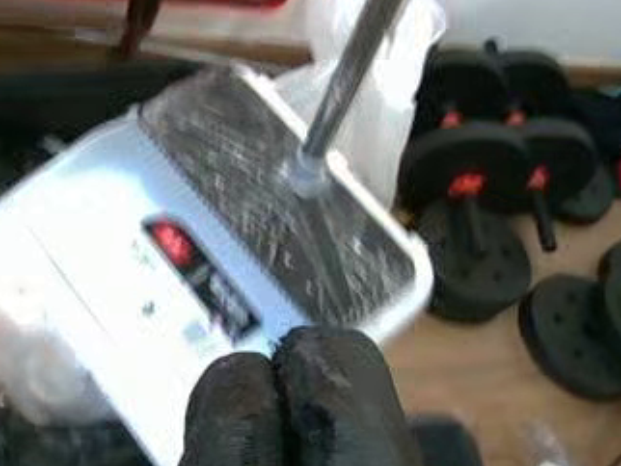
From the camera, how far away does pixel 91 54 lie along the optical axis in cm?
115.9

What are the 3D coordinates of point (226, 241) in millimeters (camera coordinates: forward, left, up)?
(627, 67, -7)

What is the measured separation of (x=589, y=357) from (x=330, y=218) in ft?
2.57

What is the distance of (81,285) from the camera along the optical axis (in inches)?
23.83

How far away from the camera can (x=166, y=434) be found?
0.58 meters

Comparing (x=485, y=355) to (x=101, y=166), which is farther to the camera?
(x=485, y=355)

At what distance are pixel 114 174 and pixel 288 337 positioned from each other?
57.1 cm

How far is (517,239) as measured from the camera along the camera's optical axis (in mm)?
1282

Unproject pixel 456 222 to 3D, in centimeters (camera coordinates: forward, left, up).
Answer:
(124.4, -22.3, 1.6)

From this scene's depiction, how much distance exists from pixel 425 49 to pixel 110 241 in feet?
2.18

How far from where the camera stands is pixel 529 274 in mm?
1248

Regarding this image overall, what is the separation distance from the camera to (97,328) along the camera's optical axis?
596 mm

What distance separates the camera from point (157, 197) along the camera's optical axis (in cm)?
63.9

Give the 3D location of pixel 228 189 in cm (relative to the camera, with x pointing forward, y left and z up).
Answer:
(58.4, 6.1, 3.2)

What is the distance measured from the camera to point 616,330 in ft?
4.08

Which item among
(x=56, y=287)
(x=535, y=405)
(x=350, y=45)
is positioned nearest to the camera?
(x=350, y=45)

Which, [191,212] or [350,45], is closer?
[350,45]

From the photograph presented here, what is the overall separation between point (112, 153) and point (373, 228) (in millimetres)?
221

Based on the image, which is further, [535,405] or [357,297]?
[535,405]

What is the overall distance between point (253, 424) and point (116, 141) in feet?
1.98

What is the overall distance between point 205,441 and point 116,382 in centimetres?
53.9

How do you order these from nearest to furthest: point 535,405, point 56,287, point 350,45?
point 350,45 < point 56,287 < point 535,405

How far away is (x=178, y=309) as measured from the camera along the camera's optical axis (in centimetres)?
61.1
